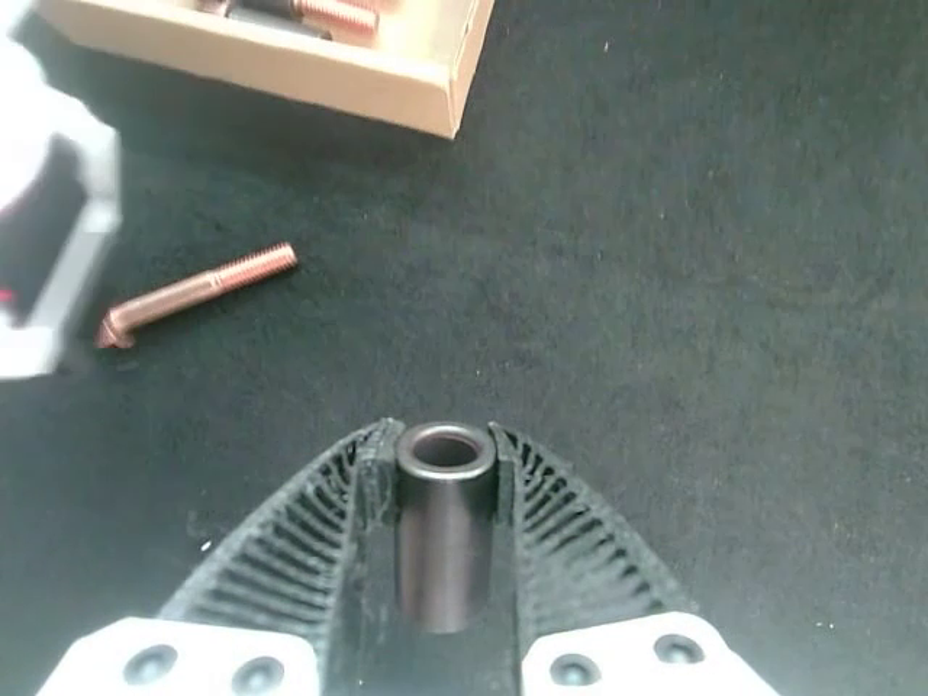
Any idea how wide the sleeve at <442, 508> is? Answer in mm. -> 18 mm
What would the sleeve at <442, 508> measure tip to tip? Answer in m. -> 0.043 m
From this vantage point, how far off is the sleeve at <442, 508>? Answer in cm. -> 11.8 cm
